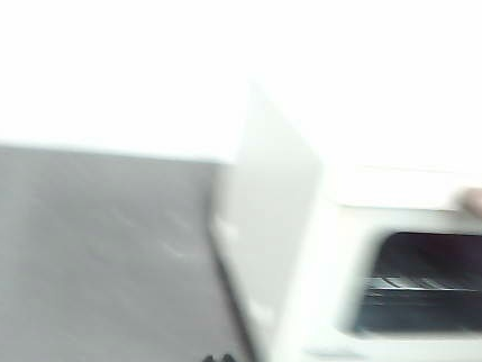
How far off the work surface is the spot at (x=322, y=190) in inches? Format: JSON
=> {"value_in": 7.1}
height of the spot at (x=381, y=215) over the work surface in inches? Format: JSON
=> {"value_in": 6.6}
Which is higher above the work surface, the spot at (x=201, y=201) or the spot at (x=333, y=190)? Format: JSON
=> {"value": "spot at (x=333, y=190)"}
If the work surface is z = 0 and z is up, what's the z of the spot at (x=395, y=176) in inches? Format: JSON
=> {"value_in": 7.6}
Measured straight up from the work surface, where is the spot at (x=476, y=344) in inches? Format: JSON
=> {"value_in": 2.2}
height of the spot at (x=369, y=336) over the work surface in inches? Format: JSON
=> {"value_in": 2.6}
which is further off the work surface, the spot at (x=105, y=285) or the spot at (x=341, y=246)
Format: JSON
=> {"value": "spot at (x=341, y=246)"}
